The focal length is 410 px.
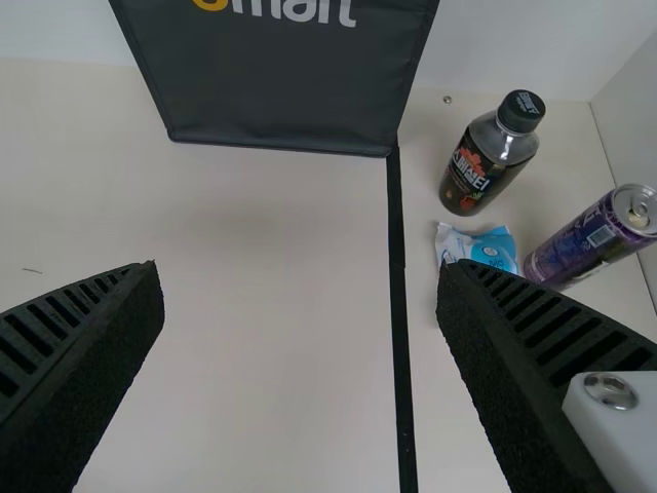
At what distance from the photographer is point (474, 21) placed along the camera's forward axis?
1.646 ft

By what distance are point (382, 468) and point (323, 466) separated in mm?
56

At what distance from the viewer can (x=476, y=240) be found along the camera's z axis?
445mm

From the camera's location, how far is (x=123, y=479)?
36.2cm

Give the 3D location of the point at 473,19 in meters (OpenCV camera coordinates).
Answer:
(0.181, -0.284, 0.500)

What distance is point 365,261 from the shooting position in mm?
472

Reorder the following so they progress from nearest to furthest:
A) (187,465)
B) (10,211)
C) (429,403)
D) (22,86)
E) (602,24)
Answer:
(187,465) → (429,403) → (10,211) → (602,24) → (22,86)

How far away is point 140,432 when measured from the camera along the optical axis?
0.38 m

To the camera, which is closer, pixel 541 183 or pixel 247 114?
pixel 247 114

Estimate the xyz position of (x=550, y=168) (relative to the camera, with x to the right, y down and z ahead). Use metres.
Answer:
(0.306, -0.106, 0.553)

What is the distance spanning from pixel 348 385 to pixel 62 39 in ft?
1.90

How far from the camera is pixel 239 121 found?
0.49 metres

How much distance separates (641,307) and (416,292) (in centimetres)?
27.4

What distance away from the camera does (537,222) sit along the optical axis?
20.25 inches

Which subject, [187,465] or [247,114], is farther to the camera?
[247,114]

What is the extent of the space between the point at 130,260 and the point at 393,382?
1.039 ft

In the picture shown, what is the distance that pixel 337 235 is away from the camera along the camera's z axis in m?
0.48

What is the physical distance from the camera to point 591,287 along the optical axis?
1.584ft

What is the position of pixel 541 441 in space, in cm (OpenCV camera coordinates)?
(3.3, 3.0, 6.1)

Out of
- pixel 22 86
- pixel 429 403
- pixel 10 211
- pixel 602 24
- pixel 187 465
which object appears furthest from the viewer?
pixel 22 86

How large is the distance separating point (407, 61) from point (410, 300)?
25.4 cm

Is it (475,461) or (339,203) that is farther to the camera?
(339,203)

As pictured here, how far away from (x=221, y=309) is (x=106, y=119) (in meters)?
0.31
